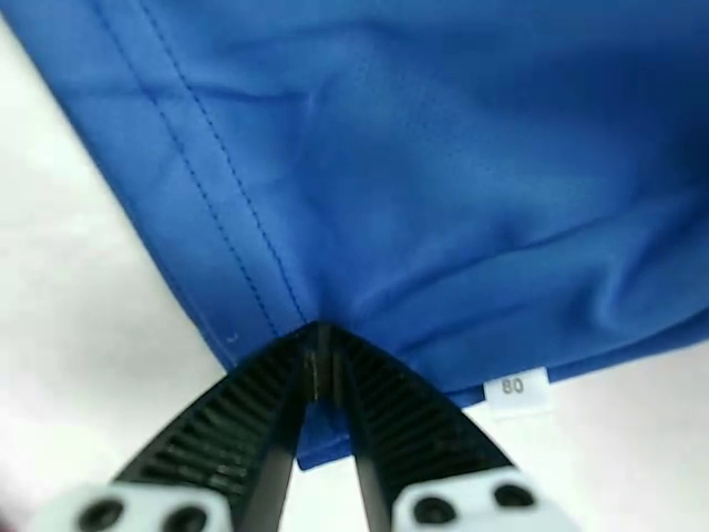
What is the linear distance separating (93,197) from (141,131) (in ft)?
0.059

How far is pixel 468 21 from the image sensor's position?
0.102 metres

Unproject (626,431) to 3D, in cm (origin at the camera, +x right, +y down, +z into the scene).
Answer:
(7.3, 4.4, 13.4)

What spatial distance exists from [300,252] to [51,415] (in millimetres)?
80

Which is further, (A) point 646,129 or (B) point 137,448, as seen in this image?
(B) point 137,448

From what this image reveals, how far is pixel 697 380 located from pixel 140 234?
5.57 inches

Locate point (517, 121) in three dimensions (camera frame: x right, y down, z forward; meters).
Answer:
(0.037, -0.032, 0.112)

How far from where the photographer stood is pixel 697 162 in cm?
11.7

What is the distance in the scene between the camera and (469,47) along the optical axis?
10.5cm

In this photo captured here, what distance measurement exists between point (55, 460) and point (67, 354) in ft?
0.118

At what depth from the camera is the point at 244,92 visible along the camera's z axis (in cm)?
10.6

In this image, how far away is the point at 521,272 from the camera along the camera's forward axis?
0.122m

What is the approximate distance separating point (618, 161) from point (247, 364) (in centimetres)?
9.6

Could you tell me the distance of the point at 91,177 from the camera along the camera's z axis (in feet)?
0.354

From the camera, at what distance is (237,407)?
0.314 ft

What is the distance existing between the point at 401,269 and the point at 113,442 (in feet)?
0.296

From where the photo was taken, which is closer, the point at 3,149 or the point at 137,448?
the point at 3,149

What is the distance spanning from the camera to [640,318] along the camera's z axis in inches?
4.78

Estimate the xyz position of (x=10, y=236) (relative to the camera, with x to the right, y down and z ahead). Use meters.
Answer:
(-0.077, -0.006, 0.112)

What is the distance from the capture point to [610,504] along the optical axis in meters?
0.144
